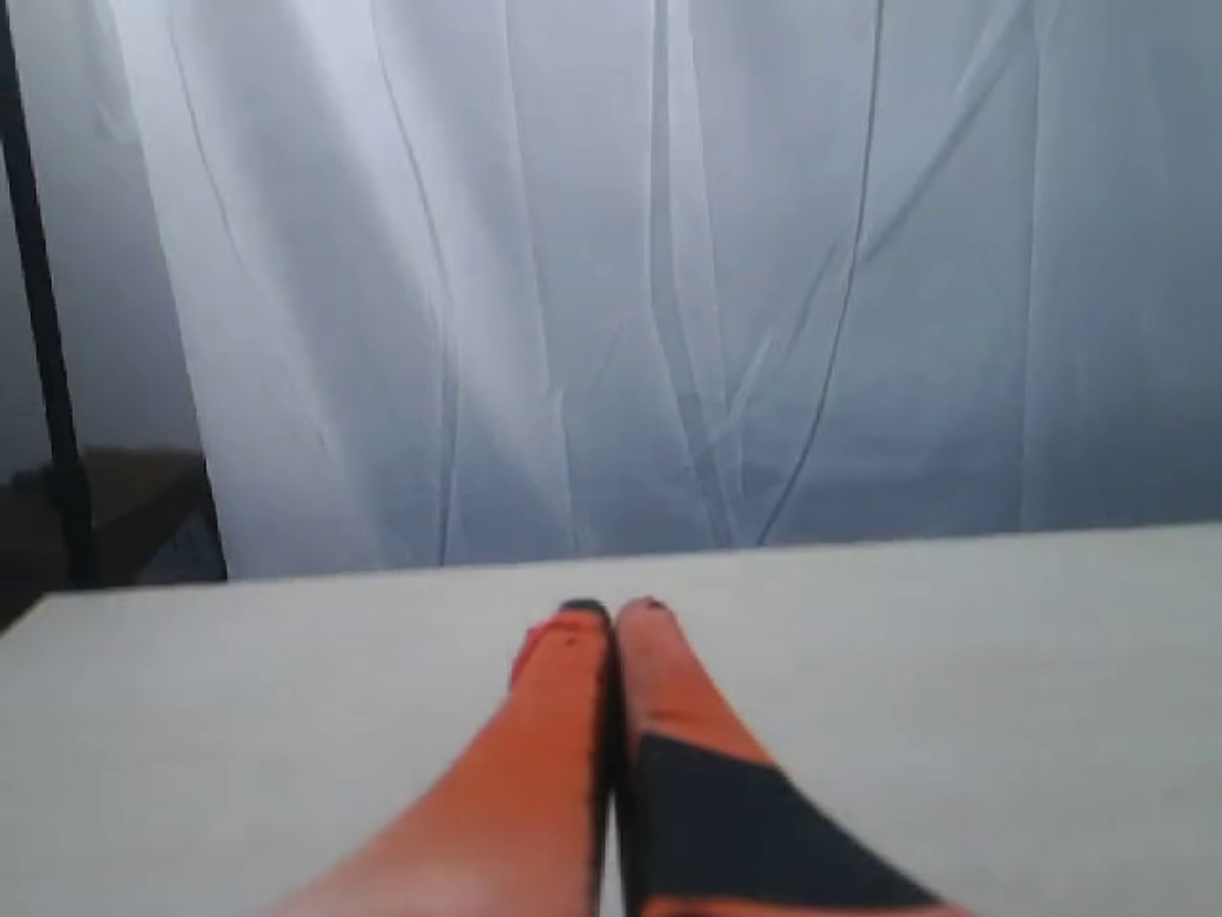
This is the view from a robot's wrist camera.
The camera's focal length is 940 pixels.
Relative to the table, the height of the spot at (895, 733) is 0.00 meters.
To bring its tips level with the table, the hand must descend 0.25 meters.
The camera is 0.32 meters above the table.
